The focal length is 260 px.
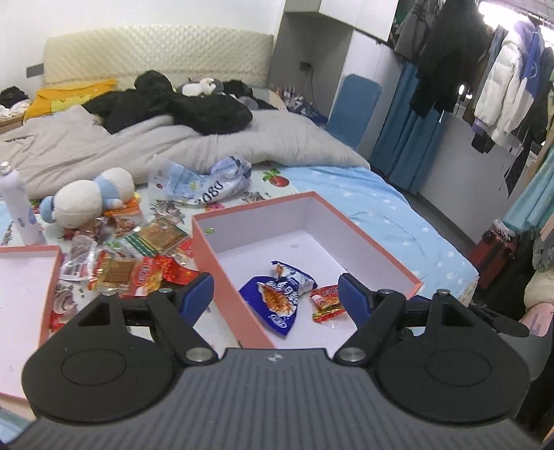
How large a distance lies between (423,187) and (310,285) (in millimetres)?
2253

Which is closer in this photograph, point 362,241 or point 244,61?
point 362,241

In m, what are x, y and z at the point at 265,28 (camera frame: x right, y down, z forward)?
(-0.095, -1.565, 1.724)

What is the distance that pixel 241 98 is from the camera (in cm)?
137.2

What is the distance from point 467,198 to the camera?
1844 millimetres

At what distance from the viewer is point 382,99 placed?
210.5 centimetres

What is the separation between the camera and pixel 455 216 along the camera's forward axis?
6.525 ft

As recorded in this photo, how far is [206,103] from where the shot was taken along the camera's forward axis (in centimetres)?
98.7

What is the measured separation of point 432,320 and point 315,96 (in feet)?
7.48

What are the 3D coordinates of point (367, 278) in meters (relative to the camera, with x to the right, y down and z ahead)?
(0.199, 0.133, 0.533)

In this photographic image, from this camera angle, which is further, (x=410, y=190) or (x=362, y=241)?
(x=410, y=190)

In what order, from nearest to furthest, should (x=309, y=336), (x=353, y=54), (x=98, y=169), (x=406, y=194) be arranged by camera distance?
(x=309, y=336) → (x=98, y=169) → (x=353, y=54) → (x=406, y=194)

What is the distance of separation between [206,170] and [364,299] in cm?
73.7

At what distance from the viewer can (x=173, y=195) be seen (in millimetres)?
651

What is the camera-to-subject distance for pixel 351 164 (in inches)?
41.24

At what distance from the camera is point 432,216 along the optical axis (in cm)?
212.8

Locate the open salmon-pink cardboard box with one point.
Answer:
(227, 273)

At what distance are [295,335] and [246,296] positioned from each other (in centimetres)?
11.4
